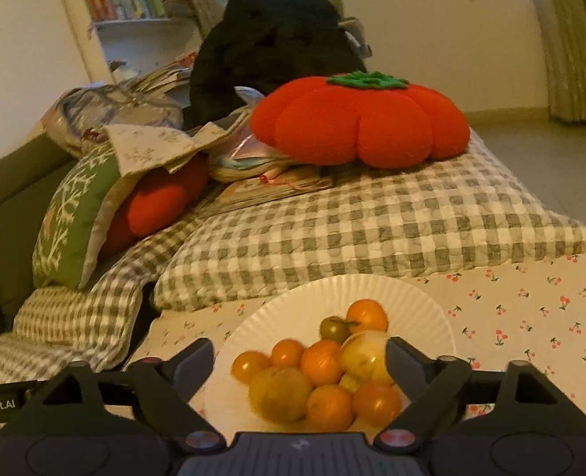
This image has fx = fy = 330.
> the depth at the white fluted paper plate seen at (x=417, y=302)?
roughly 26.9 cm
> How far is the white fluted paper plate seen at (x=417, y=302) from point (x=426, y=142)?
roughly 25.0 cm
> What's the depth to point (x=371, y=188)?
roughly 43.7 cm
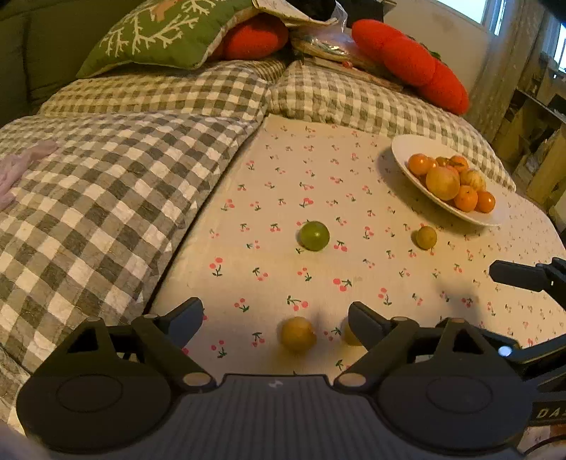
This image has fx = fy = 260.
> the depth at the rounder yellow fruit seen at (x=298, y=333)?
roughly 17.4 cm
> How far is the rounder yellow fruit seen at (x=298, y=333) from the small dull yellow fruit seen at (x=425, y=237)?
roughly 18.4 cm
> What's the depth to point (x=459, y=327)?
roughly 7.5 cm
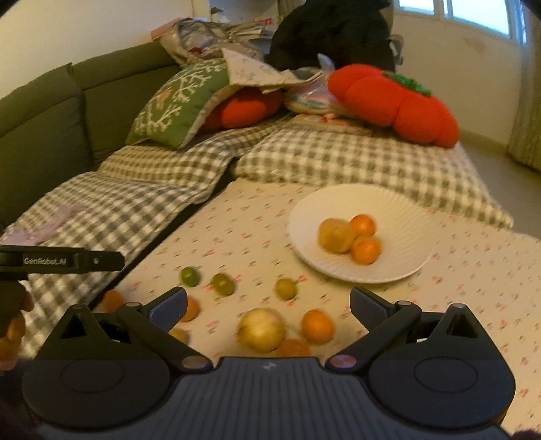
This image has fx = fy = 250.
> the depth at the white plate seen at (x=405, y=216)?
roughly 34.9 cm
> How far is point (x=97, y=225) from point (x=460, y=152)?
roughly 81.1 cm
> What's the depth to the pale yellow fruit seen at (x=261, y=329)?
roughly 24.2 cm
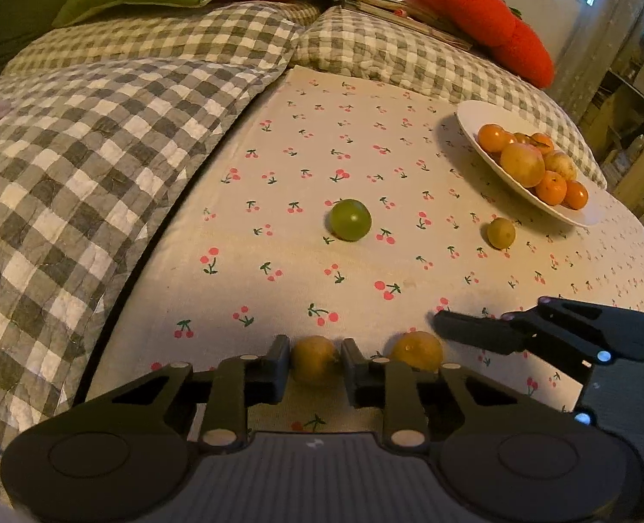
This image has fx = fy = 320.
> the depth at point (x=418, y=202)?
roughly 25.5 cm
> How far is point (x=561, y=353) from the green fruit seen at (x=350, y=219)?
roughly 14.7 cm
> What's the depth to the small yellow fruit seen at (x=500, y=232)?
roughly 23.2 cm
